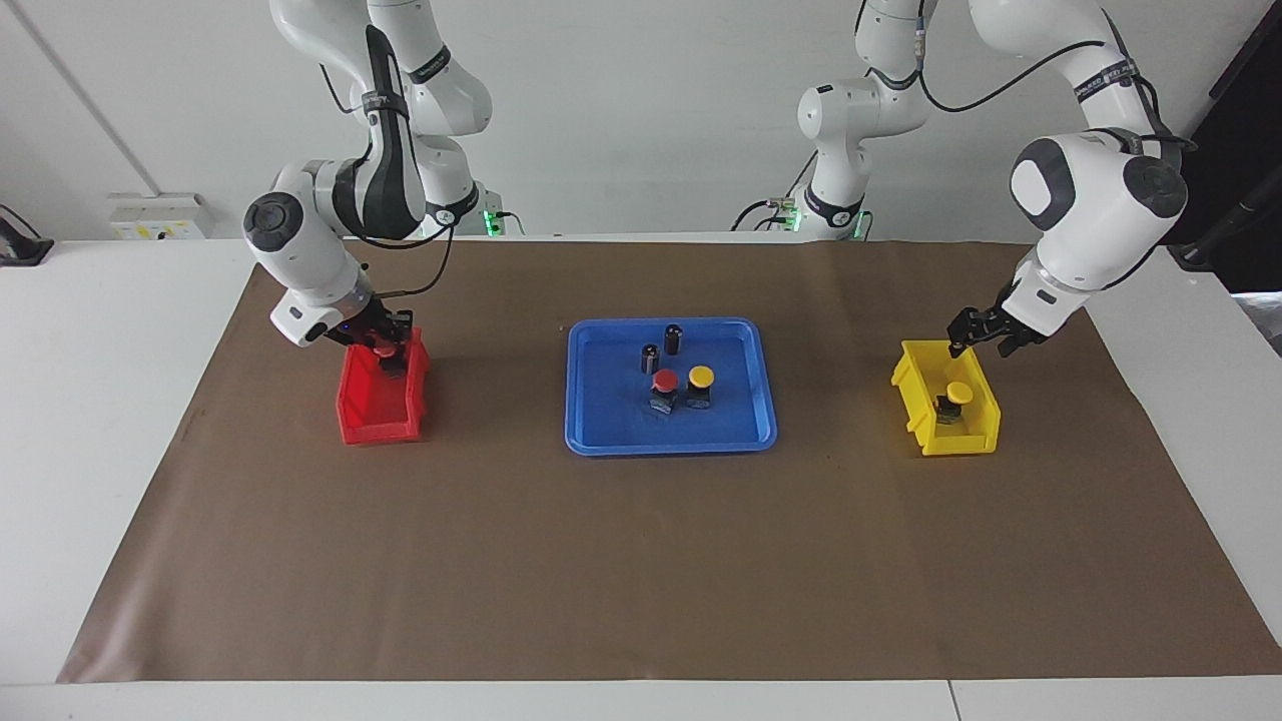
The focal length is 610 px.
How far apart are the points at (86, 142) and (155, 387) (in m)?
1.175
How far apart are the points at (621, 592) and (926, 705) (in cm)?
40.9
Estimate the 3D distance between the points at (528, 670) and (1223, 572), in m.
0.992
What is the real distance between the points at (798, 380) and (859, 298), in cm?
23.2
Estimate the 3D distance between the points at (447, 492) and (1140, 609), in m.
0.997
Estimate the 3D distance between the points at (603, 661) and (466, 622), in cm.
19.1
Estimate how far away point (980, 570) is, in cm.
87.3
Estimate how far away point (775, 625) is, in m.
0.823
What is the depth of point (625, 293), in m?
1.169
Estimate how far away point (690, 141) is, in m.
1.782
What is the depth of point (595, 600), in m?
0.840
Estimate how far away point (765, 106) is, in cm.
169.8
